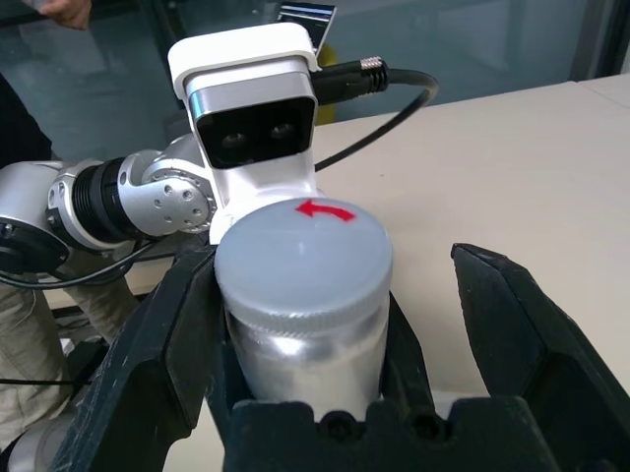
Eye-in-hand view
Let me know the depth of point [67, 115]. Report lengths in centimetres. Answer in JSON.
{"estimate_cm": 122.8}

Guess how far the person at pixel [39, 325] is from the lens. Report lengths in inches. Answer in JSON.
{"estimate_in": 26.1}

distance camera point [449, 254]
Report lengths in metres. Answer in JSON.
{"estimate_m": 0.373}

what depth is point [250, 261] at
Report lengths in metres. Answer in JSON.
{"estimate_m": 0.110}

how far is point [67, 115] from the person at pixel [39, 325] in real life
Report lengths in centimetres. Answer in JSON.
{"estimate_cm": 83.9}

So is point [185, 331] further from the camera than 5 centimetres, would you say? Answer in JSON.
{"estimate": true}

